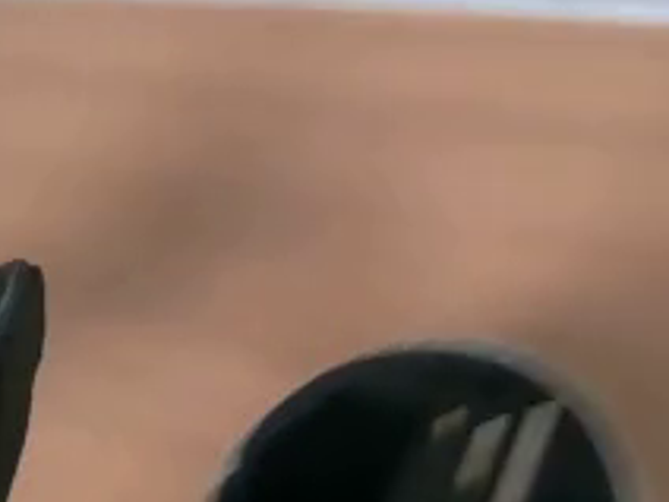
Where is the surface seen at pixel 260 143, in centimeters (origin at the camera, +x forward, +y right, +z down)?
(86.5, -6.2, -8.7)

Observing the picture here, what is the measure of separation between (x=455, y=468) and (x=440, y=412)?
0.023 metres

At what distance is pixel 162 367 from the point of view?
0.721 metres

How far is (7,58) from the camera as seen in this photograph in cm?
108.3

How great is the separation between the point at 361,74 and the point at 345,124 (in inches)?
2.27

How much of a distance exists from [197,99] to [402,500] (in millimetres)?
638

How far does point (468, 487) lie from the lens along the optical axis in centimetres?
34.3

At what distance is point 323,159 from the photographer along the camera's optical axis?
32.39 inches

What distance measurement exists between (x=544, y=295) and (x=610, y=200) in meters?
0.090

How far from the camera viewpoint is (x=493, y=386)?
1.195 ft

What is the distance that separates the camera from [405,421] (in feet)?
1.208

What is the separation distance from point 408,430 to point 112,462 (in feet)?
1.192

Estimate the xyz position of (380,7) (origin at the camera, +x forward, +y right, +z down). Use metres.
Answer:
(0.908, 0.039, -0.209)

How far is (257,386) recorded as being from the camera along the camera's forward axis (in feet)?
2.223

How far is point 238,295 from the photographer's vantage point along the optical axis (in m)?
0.747

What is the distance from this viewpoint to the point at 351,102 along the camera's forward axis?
86.2 centimetres

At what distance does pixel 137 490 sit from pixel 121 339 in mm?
139

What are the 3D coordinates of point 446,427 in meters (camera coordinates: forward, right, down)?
(0.361, 0.039, 0.063)
